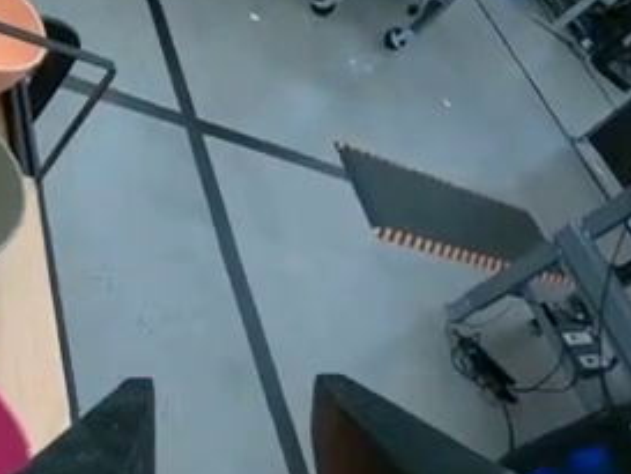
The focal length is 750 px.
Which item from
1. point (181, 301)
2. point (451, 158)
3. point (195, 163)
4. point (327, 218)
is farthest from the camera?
point (451, 158)

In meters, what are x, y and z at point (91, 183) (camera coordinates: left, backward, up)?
(0.613, -1.995, 0.148)

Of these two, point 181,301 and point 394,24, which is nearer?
point 181,301

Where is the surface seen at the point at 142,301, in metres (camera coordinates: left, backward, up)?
(0.440, -1.862, -0.164)

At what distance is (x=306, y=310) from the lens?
7.606ft

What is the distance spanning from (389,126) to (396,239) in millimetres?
772

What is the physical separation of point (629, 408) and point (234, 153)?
138.8cm

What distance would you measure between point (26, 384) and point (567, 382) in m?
2.568

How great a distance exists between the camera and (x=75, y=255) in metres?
1.795

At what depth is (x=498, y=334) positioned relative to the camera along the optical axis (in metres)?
2.957

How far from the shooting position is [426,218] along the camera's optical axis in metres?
3.228

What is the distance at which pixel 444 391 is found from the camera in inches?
100.65

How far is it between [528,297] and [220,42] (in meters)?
1.486

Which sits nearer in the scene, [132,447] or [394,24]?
[132,447]

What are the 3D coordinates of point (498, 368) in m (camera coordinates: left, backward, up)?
(-0.619, -2.785, -0.465)

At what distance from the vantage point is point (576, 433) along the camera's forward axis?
2242 mm

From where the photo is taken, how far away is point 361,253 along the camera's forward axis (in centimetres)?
273.5

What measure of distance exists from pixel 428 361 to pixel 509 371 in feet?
1.317

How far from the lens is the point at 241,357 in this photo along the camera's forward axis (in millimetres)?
1996

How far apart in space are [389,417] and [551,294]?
2.916 m

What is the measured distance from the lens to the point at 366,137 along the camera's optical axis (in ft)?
10.903

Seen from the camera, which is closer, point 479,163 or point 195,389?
point 195,389

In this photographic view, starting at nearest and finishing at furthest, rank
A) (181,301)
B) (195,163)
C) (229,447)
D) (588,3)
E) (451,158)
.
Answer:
1. (229,447)
2. (181,301)
3. (195,163)
4. (451,158)
5. (588,3)
